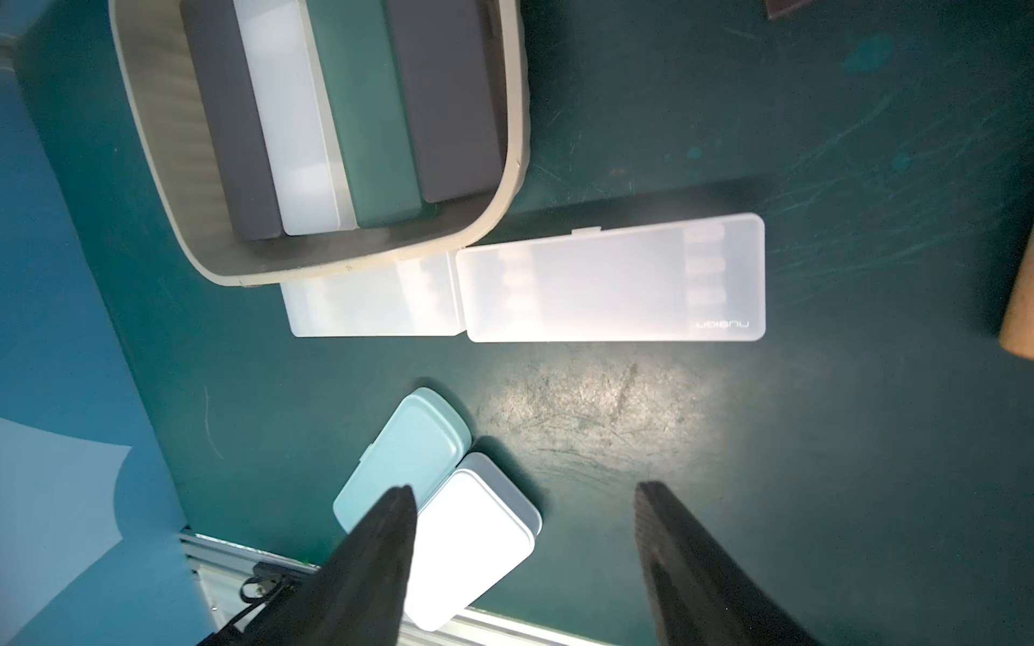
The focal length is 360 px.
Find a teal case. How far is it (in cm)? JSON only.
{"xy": [421, 445], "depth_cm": 33.2}
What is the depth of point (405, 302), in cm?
29.4
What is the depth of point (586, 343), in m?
0.269
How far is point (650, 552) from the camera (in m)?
0.085
